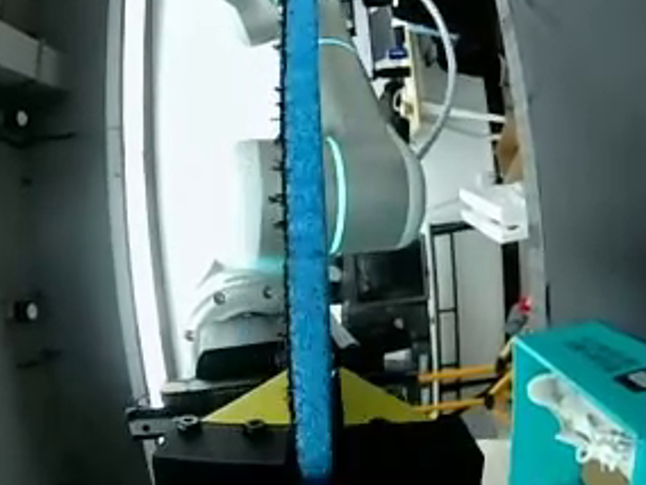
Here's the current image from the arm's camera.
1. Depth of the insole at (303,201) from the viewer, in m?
Approximately 0.076 metres
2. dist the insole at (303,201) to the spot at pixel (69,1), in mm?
Approximately 3723 millimetres
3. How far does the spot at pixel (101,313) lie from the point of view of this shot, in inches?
Approximately 119.6 inches
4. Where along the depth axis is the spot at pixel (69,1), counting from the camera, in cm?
Approximately 281.9 centimetres
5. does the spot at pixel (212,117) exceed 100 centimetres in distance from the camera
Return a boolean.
True
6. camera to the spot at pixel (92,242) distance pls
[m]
Approximately 2.998 metres
